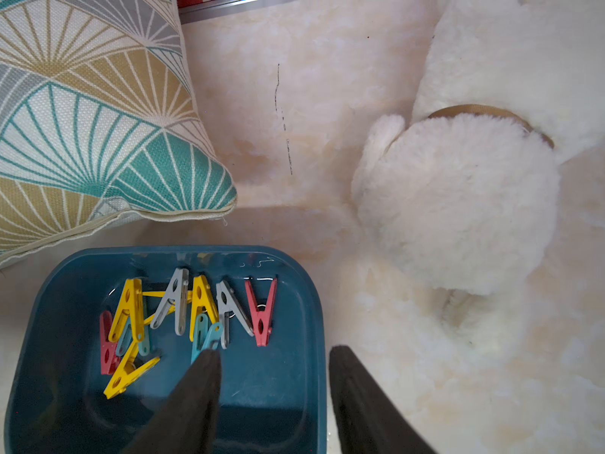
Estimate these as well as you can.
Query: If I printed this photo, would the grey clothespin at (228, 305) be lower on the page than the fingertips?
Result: No.
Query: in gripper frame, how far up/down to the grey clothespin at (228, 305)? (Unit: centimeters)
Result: Down by 8.5cm.
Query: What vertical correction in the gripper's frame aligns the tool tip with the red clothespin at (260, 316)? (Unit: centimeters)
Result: Down by 8.8cm.
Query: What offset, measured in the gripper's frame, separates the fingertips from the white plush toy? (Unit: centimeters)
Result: Right by 15.6cm, up by 9.5cm, forward by 11.7cm.
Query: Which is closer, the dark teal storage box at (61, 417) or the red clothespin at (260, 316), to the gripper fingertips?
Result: The red clothespin.
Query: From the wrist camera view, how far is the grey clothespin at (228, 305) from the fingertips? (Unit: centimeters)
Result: 15.4cm.
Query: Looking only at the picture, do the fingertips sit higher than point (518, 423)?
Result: Yes.
